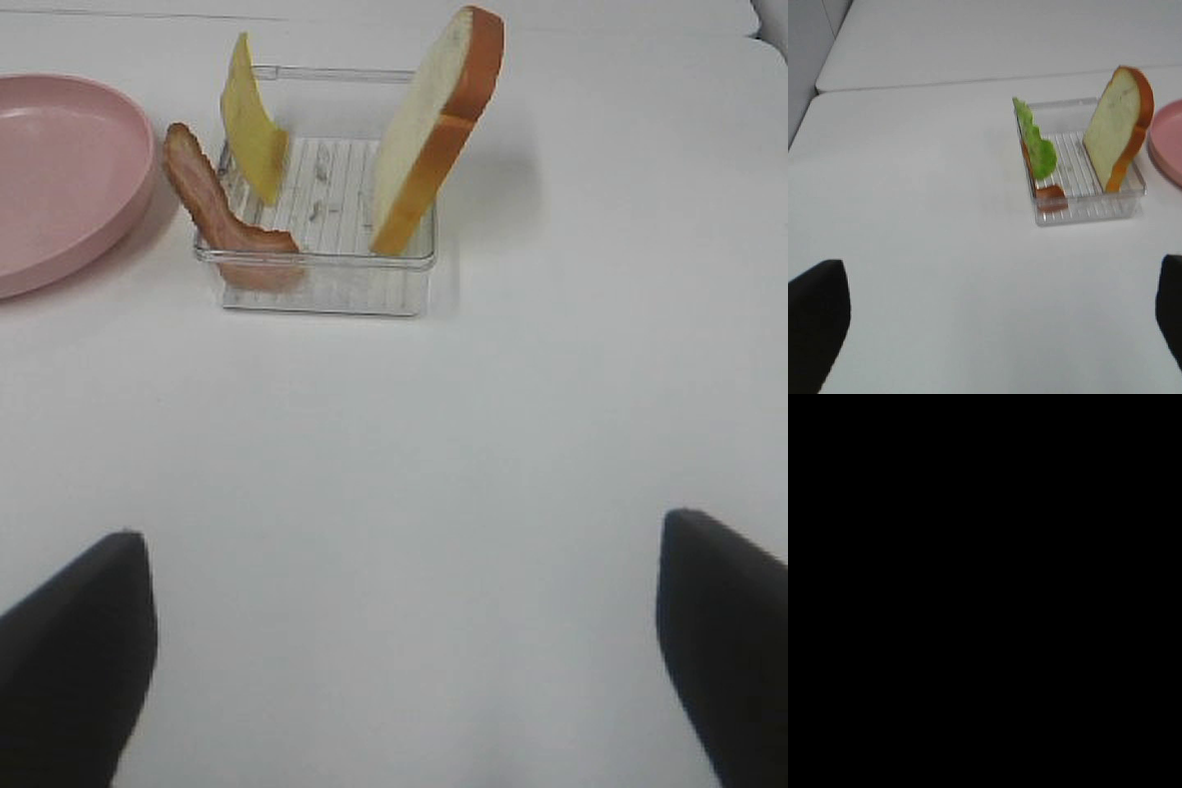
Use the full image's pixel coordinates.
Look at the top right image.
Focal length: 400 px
How much reach is still needed along the approach axis to get level with the lettuce located at 1034,148?
A: 19.5 cm
B: 42.1 cm
Answer: B
Does the lettuce located at 1034,148 lie left or right of the jaws?
A: right
B: left
Answer: A
